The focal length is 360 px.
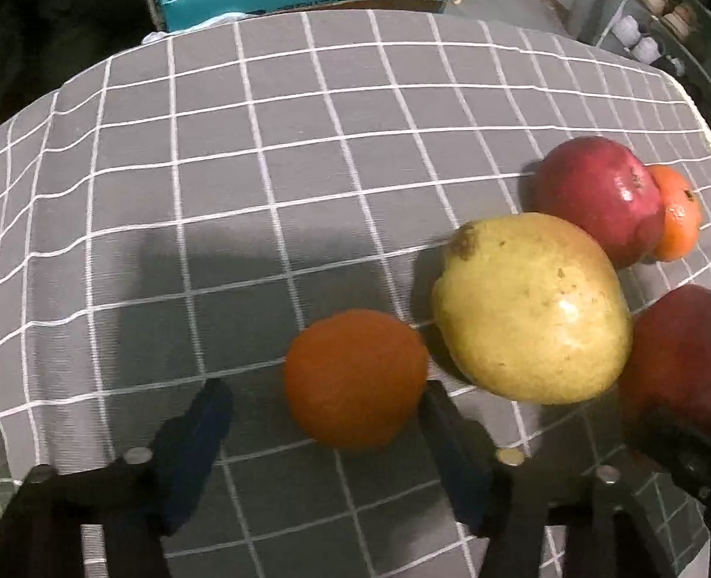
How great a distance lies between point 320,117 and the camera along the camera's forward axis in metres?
0.169

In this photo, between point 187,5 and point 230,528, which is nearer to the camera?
point 230,528

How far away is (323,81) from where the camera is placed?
6.85 inches

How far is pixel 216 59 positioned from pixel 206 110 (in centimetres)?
3.9

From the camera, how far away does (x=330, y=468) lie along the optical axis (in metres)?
0.123

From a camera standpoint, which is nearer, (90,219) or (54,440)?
(54,440)

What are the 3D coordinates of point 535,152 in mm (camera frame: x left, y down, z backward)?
(-114, -84, -192)

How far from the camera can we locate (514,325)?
0.101m

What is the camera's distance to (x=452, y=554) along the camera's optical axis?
0.116 m

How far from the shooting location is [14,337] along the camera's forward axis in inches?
3.95

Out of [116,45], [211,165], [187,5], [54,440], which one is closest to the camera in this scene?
[54,440]

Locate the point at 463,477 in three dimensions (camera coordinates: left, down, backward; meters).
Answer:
(-0.026, 0.044, -0.074)

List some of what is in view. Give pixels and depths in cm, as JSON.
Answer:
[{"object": "yellow apple", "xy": [531, 309], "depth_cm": 9.8}, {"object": "grey checked cloth", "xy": [265, 160], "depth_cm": 15.7}]

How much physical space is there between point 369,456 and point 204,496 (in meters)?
0.064

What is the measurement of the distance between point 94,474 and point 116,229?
0.339 ft

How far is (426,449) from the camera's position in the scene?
13.3 cm

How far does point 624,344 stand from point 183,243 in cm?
17.3

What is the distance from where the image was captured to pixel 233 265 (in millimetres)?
138
